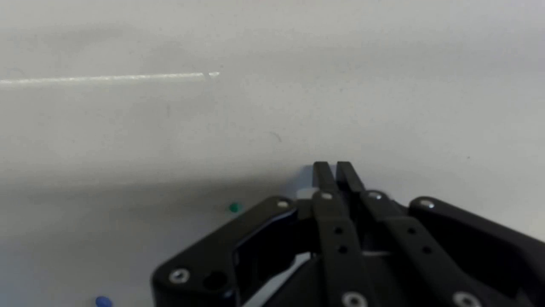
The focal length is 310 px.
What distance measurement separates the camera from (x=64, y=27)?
0.511 feet

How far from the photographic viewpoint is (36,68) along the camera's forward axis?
6.42 inches

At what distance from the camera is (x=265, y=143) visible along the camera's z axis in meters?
0.183

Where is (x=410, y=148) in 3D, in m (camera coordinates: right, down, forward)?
(0.081, -0.004, 0.186)

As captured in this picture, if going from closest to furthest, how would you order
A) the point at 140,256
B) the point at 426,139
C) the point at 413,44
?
1. the point at 413,44
2. the point at 426,139
3. the point at 140,256

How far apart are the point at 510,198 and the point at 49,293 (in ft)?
1.054

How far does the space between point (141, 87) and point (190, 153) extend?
45mm

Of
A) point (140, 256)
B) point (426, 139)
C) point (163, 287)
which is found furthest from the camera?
point (140, 256)

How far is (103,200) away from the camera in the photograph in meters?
0.195

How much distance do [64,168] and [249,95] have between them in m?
0.119

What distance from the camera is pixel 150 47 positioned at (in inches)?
6.31

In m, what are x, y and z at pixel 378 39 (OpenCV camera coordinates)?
(0.053, -0.059, 0.161)

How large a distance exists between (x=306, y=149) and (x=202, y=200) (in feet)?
0.240

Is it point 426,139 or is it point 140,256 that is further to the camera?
point 140,256

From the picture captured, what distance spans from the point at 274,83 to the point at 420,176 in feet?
0.352

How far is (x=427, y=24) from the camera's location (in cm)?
15.8

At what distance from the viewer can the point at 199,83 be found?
16.8 centimetres

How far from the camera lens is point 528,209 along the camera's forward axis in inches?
8.05

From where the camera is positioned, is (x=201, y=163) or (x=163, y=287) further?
(x=201, y=163)

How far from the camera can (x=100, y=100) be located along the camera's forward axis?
0.170 meters

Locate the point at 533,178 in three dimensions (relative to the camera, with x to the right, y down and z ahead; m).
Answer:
(0.162, 0.015, 0.195)

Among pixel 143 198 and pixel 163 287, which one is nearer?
pixel 163 287

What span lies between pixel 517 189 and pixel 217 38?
0.670 feet
